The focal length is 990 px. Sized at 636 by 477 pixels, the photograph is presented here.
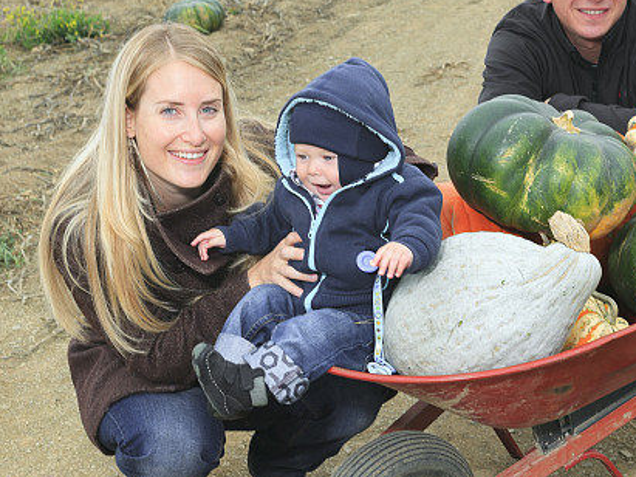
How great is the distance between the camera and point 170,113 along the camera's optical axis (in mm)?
3394

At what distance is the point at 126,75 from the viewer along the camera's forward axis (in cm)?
333

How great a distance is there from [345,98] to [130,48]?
85 cm

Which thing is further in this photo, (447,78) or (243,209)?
(447,78)

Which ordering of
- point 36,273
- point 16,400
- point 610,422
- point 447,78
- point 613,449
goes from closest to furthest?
1. point 610,422
2. point 613,449
3. point 16,400
4. point 36,273
5. point 447,78

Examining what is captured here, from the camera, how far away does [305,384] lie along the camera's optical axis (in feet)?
9.40

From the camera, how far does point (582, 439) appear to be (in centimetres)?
306

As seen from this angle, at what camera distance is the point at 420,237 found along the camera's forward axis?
2817 mm

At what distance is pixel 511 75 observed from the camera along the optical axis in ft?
14.8

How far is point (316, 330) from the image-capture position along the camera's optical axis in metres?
2.90

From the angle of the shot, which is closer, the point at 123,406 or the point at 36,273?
the point at 123,406

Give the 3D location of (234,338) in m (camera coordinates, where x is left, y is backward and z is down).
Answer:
(0.24, -2.94, 0.29)

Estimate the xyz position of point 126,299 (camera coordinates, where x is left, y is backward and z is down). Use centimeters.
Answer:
(62, -330, 20)

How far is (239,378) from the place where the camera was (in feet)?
9.33

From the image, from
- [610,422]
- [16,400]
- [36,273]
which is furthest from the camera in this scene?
[36,273]

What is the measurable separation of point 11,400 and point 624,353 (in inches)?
124

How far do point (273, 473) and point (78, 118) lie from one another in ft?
15.6

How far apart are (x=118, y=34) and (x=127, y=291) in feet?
20.4

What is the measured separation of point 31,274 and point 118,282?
277 centimetres

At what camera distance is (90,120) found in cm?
769

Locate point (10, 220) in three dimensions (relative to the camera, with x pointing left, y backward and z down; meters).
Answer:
(1.87, -6.25, -0.11)

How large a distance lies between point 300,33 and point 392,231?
6.53 m

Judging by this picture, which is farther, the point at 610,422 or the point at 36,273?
the point at 36,273
